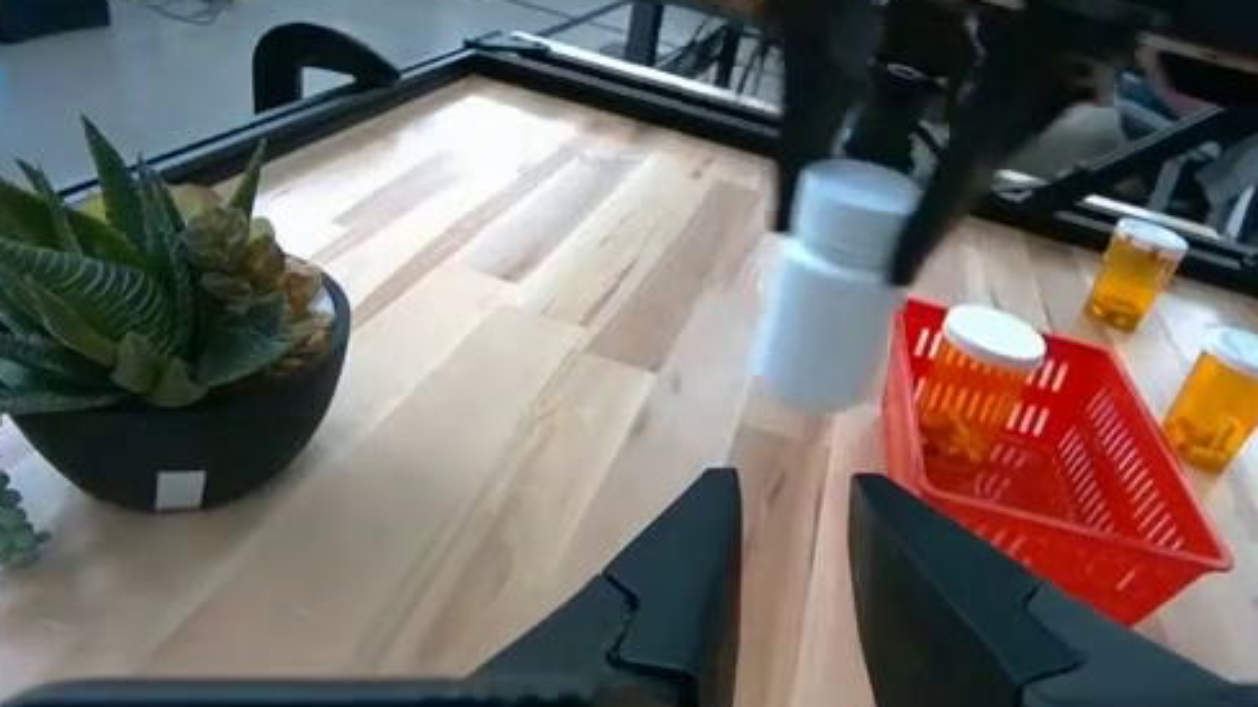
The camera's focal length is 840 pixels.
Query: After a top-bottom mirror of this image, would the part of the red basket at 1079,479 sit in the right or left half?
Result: right
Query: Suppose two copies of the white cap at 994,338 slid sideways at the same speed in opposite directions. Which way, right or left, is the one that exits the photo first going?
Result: right
